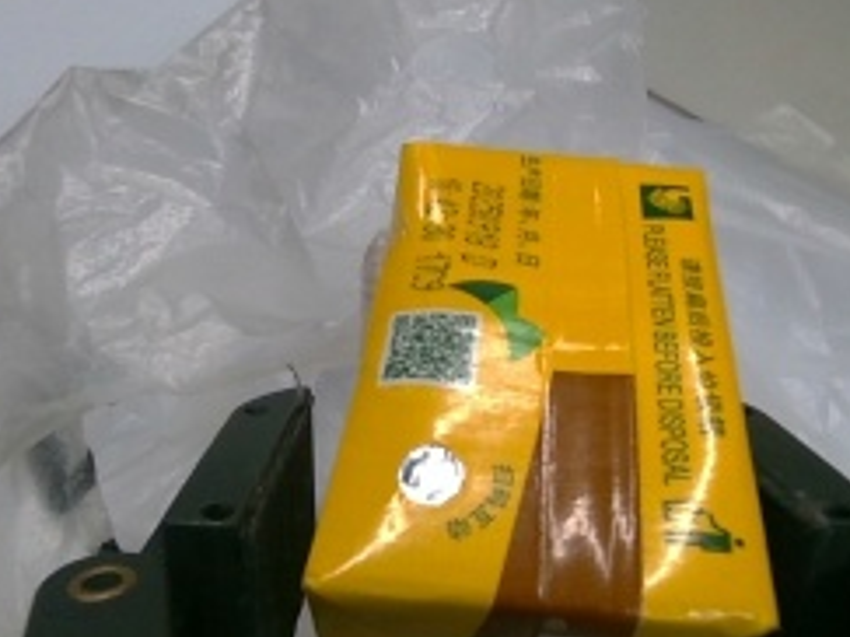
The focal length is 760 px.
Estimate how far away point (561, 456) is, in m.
0.068
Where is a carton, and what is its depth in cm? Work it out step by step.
Position in the image: (540, 568)
Opposite edges: (338, 470), (757, 507)
Apparent span = √((757 − 338)² + (507 − 470)²) = 421 px
Real span ≈ 3.7 cm
Distance from the camera = focal length × real span / apparent span = 760 × 3.7 / 421 = 6.7 cm
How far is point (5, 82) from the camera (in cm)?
29.8
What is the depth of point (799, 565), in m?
0.072
